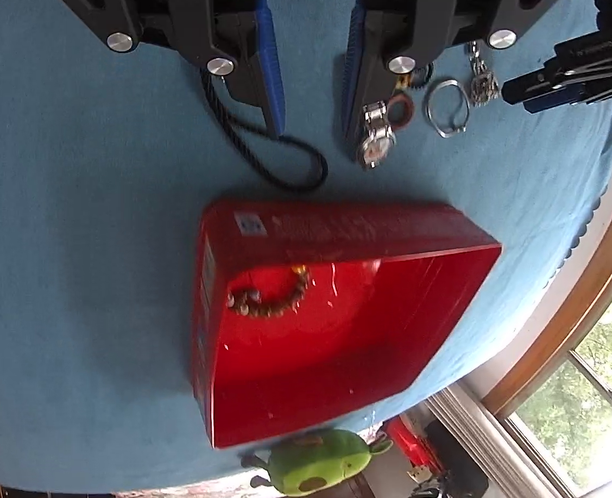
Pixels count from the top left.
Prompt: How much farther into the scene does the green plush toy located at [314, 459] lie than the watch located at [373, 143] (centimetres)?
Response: Around 26.9 cm

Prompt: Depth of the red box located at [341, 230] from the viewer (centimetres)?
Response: Around 20.4 cm

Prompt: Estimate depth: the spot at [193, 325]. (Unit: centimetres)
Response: Around 24.7 cm

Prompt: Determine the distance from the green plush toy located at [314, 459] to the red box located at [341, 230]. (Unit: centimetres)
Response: Around 45.2 cm

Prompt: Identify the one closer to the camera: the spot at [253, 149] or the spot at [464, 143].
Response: The spot at [253, 149]

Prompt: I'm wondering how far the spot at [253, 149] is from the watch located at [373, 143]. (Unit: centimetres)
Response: Around 7.8 cm

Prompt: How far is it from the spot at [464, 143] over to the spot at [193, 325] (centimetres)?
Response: Around 27.7 cm

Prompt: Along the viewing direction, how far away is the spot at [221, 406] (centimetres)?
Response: Around 31.0 cm

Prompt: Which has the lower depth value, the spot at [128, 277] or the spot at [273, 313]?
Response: The spot at [128, 277]

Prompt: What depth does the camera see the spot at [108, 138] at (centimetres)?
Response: Around 15.0 cm

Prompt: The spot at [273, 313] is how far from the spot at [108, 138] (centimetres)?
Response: Around 18.4 cm

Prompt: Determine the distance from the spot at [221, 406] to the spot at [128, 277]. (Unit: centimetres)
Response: Around 17.9 cm

